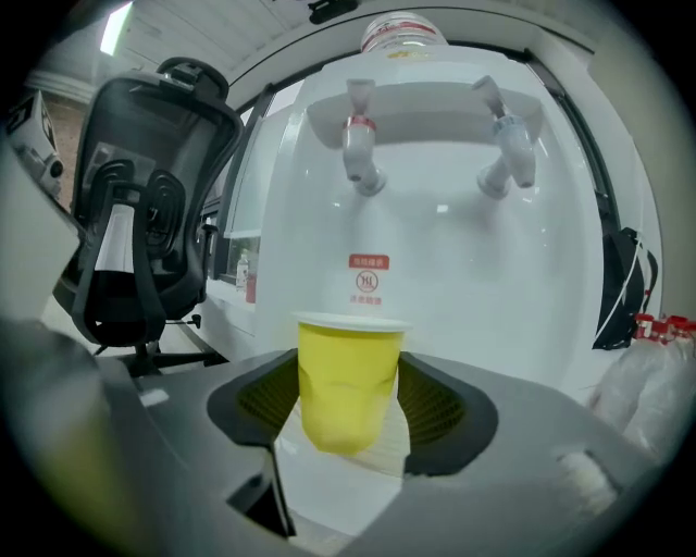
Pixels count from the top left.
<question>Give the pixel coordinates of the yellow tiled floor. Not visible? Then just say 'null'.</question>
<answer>null</answer>
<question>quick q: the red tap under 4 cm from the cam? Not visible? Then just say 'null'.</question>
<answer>No</answer>
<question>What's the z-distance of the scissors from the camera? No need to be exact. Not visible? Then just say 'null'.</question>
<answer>null</answer>
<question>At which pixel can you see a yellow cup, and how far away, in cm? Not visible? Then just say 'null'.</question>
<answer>(346, 374), 9 cm</answer>
